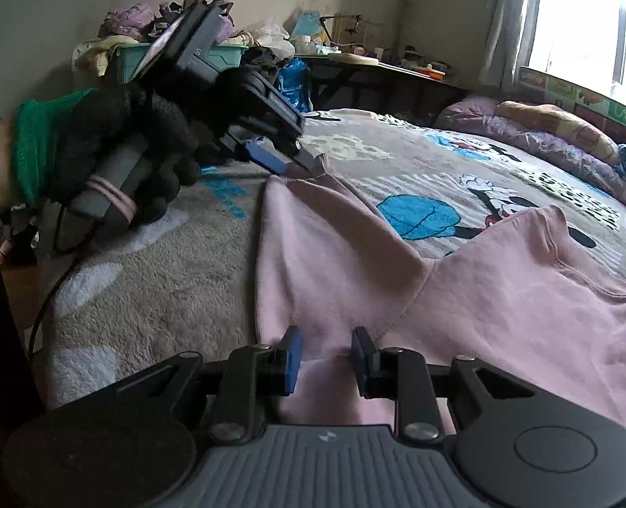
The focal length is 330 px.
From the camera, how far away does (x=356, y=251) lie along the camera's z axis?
7.58 inches

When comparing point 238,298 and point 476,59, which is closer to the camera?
point 238,298

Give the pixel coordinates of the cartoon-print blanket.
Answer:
(417, 168)

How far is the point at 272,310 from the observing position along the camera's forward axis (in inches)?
6.35

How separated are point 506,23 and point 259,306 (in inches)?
73.21

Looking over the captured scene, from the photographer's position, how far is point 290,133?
0.265 m

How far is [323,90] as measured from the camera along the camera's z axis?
1.357 metres

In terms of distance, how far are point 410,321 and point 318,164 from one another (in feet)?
0.695

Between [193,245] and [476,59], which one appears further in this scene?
[476,59]

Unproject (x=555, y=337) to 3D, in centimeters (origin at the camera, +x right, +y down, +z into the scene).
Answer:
(15.3, 5.3, 16.2)

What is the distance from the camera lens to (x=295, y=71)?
1.181 metres

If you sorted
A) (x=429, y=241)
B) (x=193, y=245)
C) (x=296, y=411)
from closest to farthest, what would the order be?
1. (x=296, y=411)
2. (x=193, y=245)
3. (x=429, y=241)

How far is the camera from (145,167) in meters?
0.189

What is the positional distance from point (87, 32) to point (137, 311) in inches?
59.79

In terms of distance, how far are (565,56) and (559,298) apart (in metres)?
1.766

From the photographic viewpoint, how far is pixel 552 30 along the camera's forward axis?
107.1 centimetres

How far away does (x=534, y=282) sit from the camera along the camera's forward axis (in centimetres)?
21.5

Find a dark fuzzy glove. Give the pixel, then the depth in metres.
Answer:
(121,129), 0.168 metres

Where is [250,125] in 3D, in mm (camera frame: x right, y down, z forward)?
(-50, -103, 247)
